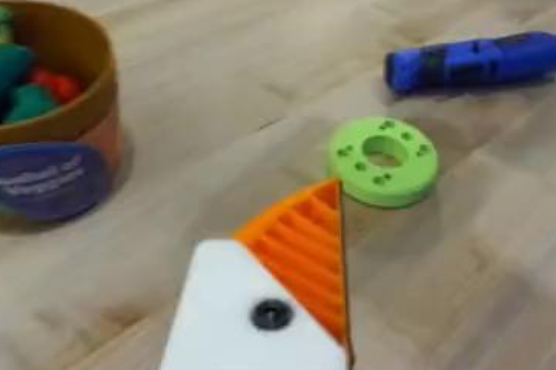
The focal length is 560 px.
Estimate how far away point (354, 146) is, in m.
0.45
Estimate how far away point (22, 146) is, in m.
0.32
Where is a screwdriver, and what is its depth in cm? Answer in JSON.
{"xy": [501, 62], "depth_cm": 53.7}
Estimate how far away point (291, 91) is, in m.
0.52
